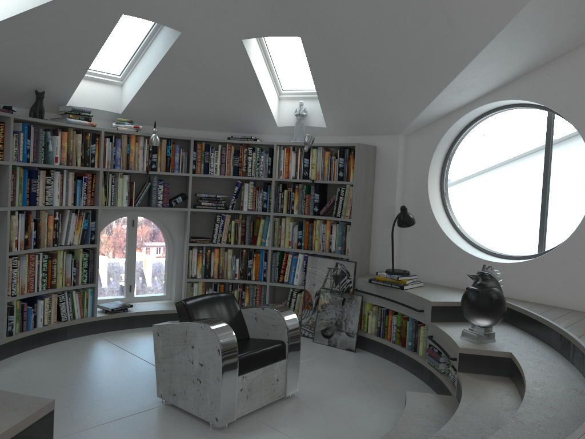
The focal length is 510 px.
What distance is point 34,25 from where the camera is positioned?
375cm

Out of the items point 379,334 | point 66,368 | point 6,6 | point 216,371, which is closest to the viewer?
point 216,371

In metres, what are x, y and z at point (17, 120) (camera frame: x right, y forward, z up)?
(-2.42, 4.46, 0.73)

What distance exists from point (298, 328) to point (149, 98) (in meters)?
2.91

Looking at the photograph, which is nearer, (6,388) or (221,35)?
(6,388)

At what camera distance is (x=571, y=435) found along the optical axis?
75.9 inches

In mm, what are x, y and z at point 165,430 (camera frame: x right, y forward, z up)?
(-799, 3197, -1429)

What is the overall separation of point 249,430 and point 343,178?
2.77 meters

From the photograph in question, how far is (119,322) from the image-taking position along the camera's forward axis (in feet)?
17.2

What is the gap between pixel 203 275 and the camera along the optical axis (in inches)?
221

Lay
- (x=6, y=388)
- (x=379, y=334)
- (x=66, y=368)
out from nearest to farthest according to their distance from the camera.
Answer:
(x=6, y=388)
(x=66, y=368)
(x=379, y=334)

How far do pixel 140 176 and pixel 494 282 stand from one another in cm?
377

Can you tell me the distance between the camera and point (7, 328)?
4.32 meters

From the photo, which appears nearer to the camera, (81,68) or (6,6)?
(6,6)

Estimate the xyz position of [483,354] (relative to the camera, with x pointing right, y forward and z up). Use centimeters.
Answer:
(133, 352, -104)

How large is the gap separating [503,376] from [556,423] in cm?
111

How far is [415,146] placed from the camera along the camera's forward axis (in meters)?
5.19

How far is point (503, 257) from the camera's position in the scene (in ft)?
15.8

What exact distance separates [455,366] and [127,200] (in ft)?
11.6

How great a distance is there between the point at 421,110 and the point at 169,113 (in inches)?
105

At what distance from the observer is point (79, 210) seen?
4912 mm

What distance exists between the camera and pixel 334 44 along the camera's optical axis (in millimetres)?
4431

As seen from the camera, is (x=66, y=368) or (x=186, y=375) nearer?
(x=186, y=375)
